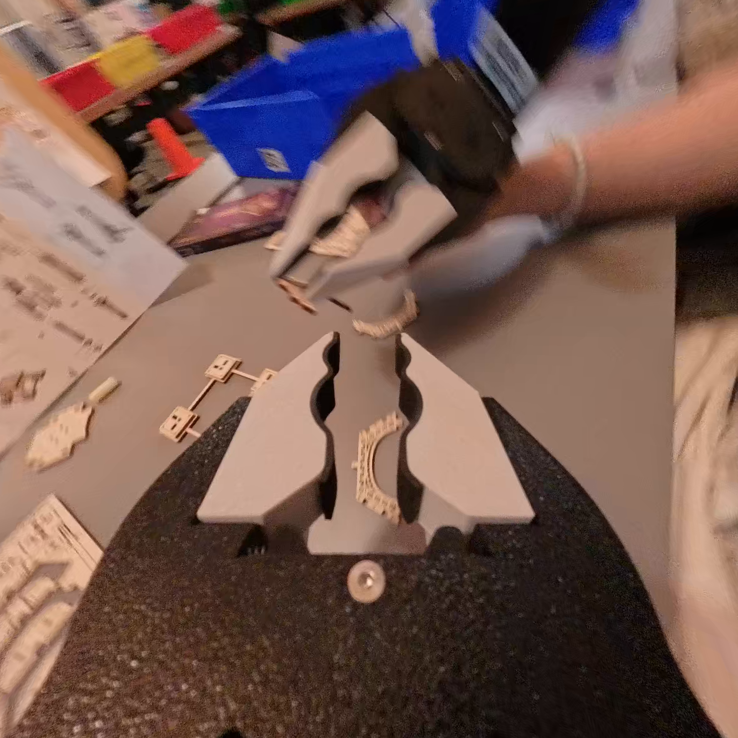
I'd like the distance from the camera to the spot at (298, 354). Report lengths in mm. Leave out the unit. 275
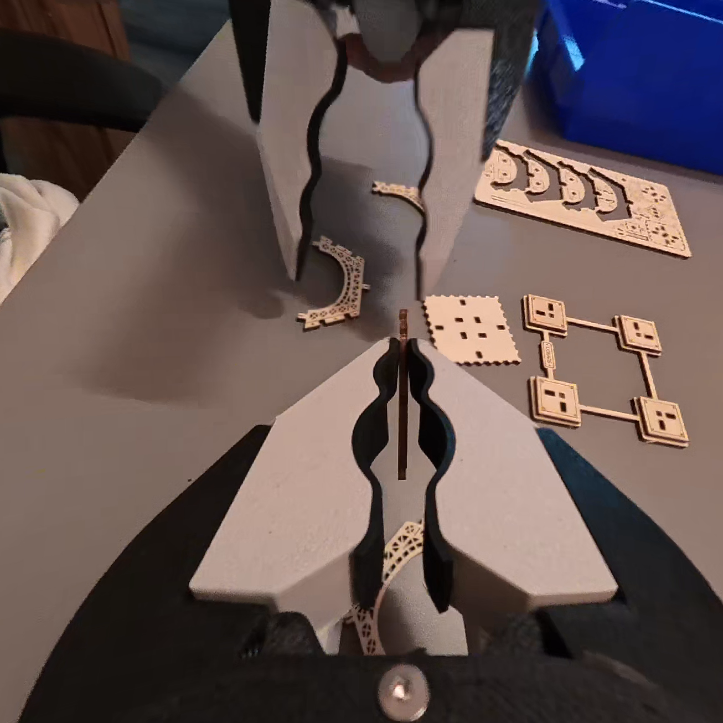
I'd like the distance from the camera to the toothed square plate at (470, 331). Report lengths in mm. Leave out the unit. 237
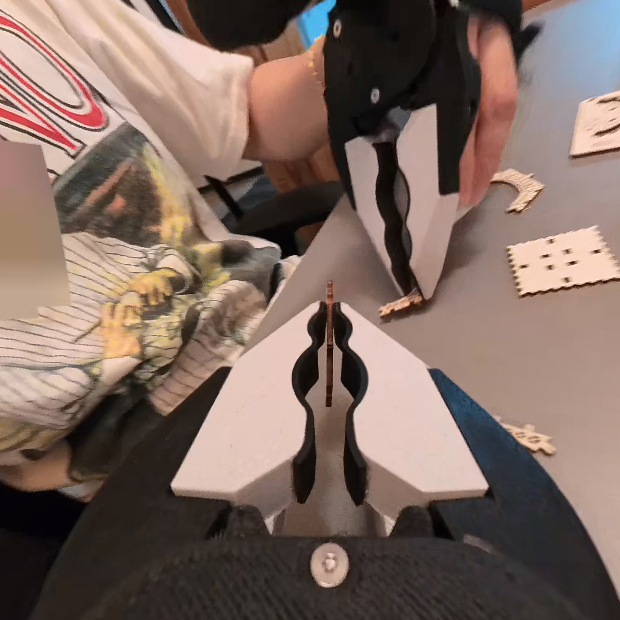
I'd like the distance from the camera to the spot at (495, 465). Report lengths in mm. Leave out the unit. 64
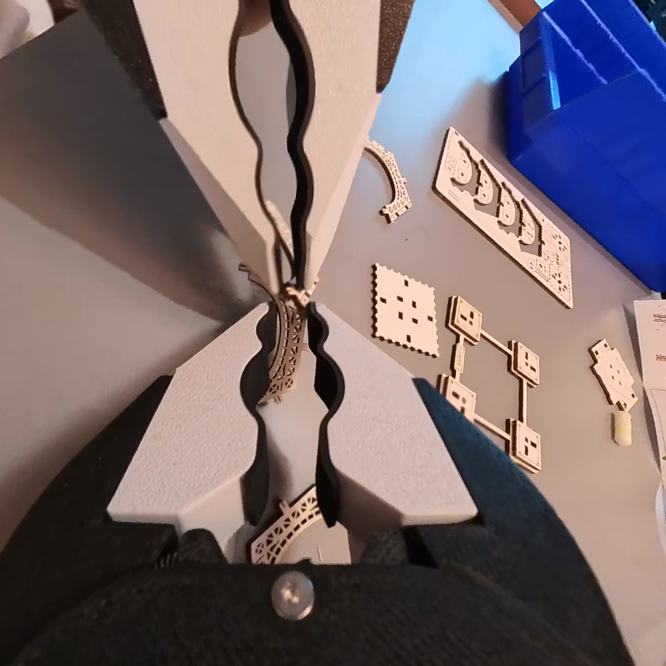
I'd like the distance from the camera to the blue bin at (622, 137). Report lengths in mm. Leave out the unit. 336
